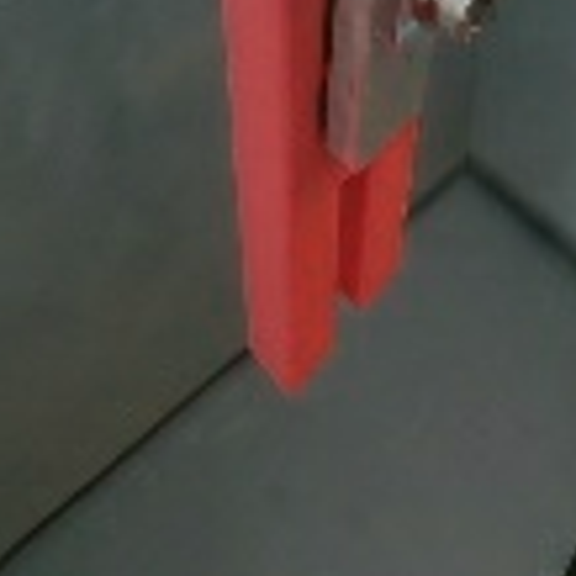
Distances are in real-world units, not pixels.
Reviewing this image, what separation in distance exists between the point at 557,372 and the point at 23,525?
1.146 ft

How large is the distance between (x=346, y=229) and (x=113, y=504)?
31.8cm

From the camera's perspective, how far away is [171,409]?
0.496 metres

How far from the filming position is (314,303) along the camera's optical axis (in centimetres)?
17.1

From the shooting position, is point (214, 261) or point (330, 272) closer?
point (330, 272)

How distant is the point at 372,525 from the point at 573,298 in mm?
225

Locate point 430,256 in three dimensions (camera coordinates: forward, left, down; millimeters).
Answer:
(611, -105, -18)

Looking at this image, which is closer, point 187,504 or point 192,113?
point 187,504

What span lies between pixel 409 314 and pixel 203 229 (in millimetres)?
157

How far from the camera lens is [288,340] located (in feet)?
0.570

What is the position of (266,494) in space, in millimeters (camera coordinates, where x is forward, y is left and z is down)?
(480, 12, 88)

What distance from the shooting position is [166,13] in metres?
0.496

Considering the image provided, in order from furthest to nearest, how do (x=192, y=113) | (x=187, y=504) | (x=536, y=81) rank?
(x=536, y=81) > (x=192, y=113) > (x=187, y=504)

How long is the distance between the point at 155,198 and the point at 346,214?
324 mm

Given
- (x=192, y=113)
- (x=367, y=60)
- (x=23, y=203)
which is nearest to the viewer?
(x=367, y=60)

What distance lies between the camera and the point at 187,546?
456 millimetres

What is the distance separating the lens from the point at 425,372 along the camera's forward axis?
0.548 meters

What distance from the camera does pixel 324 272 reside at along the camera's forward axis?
0.551 feet

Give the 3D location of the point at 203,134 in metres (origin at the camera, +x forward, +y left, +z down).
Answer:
(0.511, 0.053, -0.072)

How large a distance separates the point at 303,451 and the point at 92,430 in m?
0.125

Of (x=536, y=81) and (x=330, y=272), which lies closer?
(x=330, y=272)

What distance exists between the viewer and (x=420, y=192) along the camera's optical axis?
63.3 centimetres

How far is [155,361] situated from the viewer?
48.9 centimetres
